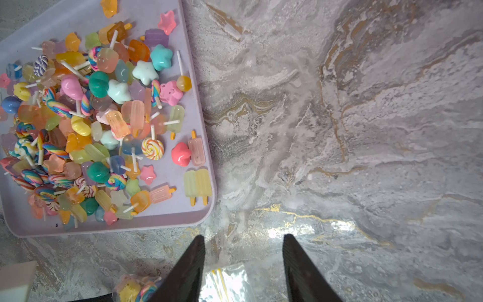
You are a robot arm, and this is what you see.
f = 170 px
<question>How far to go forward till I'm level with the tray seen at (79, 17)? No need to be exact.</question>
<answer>About 0.20 meters, forward only.</answer>
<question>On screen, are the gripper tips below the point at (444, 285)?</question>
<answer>No.</answer>
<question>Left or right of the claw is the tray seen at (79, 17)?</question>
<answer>Left, that's it.</answer>
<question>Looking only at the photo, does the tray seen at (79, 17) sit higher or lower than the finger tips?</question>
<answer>In the photo, the tray seen at (79, 17) appears higher than the finger tips.</answer>
